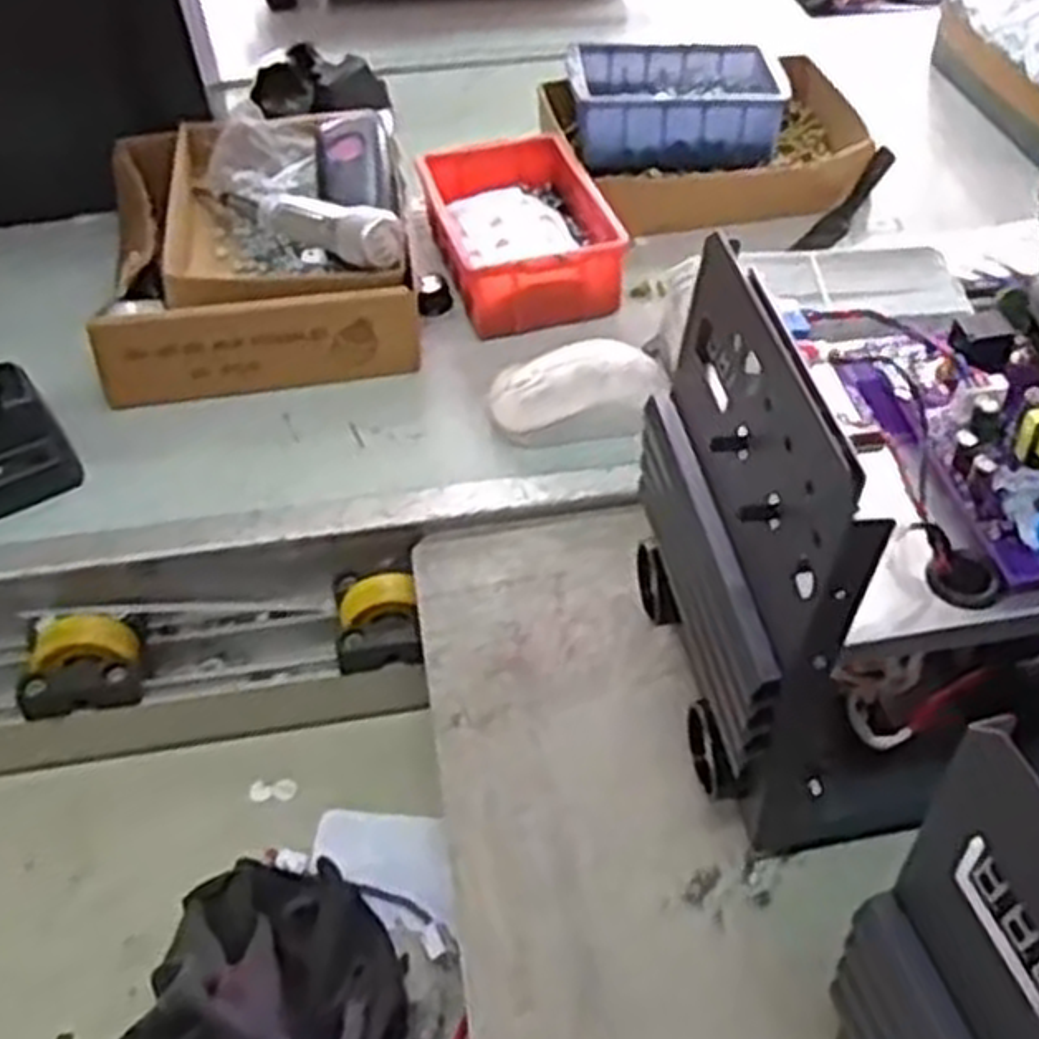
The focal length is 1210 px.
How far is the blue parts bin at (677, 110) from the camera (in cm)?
84.2
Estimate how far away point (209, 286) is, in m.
0.693
